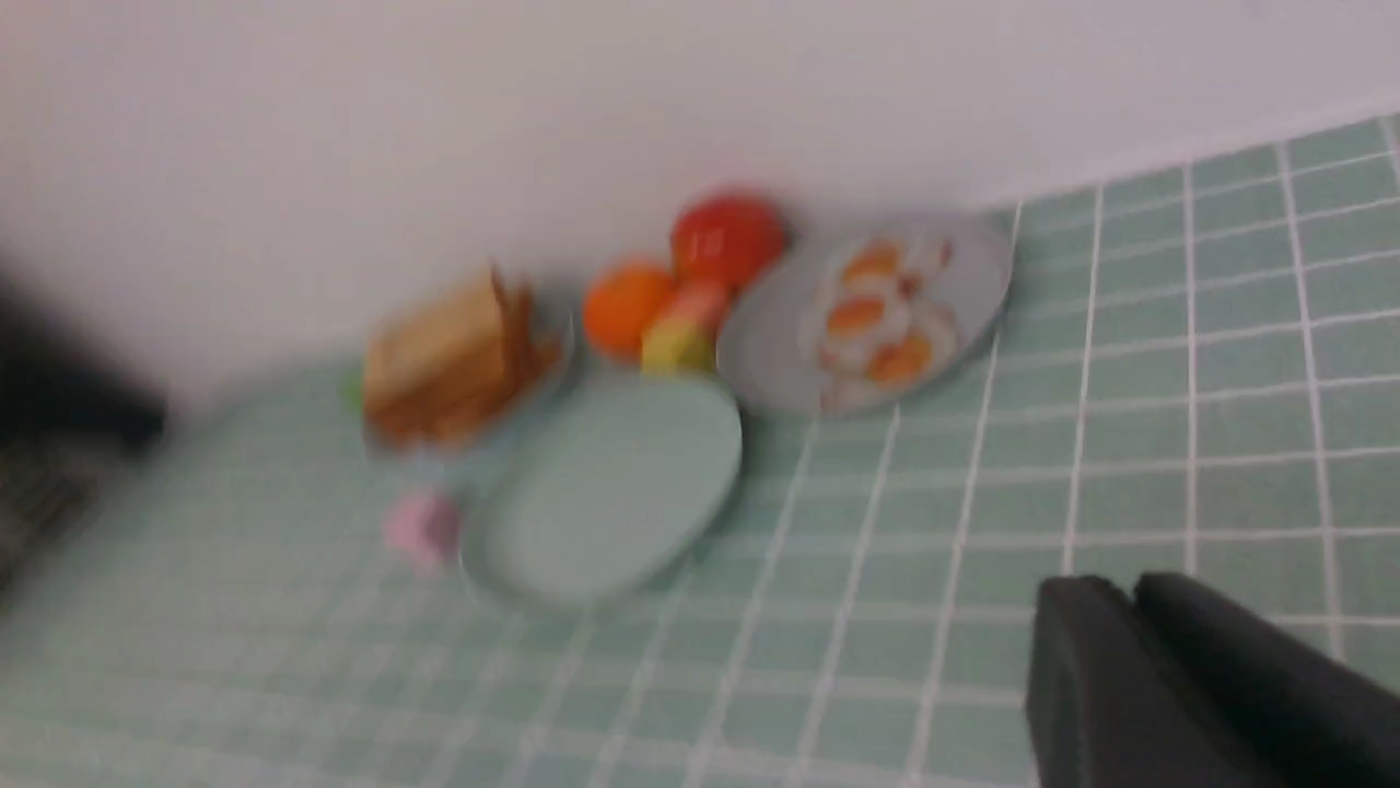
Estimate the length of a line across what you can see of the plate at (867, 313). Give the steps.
Real span ≈ 17.5 cm
Edge pixels: (718, 365), (1010, 276)
Span in the image = √((1010 − 718)² + (365 − 276)²) = 305 px
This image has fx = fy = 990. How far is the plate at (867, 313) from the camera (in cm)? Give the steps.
Distance = focal length × real span ÷ span in the image = 990 × 17.5 ÷ 305 = 56.8 cm
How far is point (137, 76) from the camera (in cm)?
74.4
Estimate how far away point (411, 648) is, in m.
0.565
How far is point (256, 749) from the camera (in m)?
0.563
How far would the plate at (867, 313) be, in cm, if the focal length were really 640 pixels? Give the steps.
Distance = focal length × real span ÷ span in the image = 640 × 17.5 ÷ 305 = 36.7 cm
